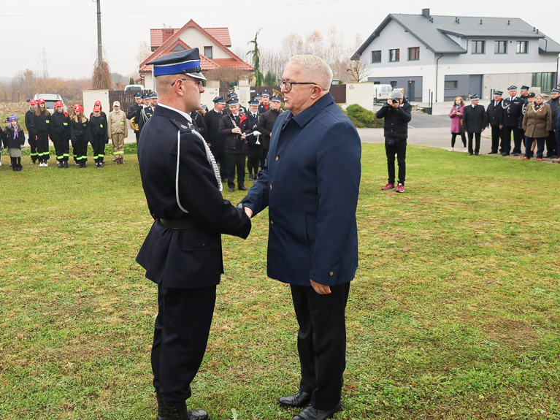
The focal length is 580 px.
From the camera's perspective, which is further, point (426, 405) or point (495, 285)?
point (495, 285)

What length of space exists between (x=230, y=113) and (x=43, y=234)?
18.4ft

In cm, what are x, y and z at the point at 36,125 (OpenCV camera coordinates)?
(-718, -250, 1686)

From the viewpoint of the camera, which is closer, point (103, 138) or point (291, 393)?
point (291, 393)

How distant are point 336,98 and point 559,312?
114ft

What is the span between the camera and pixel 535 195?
1057cm

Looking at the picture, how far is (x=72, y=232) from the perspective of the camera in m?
8.10

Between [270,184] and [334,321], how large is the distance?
0.86 metres

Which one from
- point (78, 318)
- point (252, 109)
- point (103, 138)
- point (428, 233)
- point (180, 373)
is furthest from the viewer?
point (103, 138)

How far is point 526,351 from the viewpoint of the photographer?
4.15 m

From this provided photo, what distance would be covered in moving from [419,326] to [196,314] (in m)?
2.16

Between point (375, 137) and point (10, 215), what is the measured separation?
19441 mm

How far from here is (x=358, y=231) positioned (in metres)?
7.88

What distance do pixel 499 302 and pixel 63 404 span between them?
12.0 feet

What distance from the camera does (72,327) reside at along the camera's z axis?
185 inches

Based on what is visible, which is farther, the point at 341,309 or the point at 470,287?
the point at 470,287

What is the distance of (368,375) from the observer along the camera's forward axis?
3849 mm

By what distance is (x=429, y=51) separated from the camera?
52.8 m

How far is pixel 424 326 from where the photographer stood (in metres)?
4.64

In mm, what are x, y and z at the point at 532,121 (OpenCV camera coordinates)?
(6926, -2423, 15972)

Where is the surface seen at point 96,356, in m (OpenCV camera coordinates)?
(-1.32, 1.06, 4.15)

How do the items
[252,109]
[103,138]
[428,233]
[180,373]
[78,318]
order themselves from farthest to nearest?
[103,138] → [252,109] → [428,233] → [78,318] → [180,373]

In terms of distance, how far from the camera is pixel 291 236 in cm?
325
